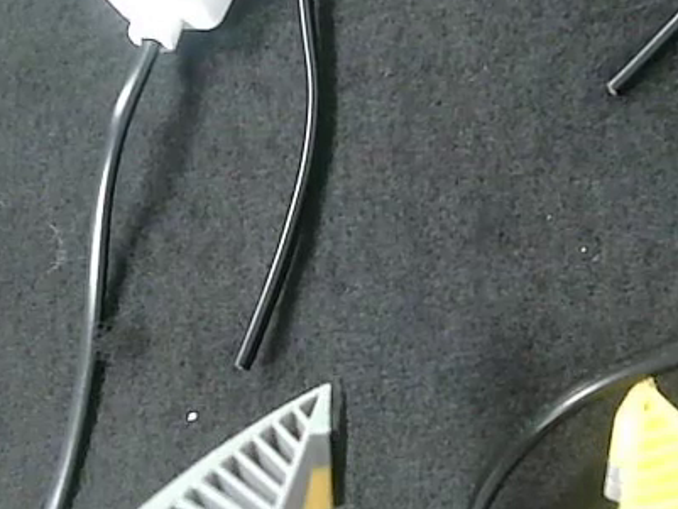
Q: the point at (259,24) further from lens than the point at (658,168)
(yes/no)
A: yes
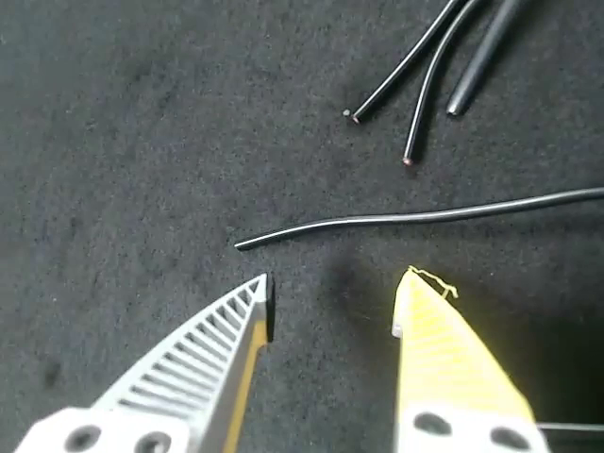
Q: the point at (69,221) further from lens than the point at (317,161)
(yes/no)
A: yes
